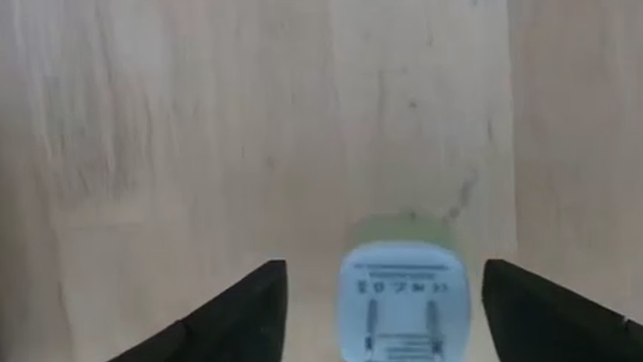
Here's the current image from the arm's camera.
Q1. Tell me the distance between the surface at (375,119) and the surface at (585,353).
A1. 7.9 centimetres.

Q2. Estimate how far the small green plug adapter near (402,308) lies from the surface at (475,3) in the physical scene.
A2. 7.9 centimetres.

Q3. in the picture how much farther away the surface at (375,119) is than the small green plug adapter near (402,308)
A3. 2.9 centimetres.

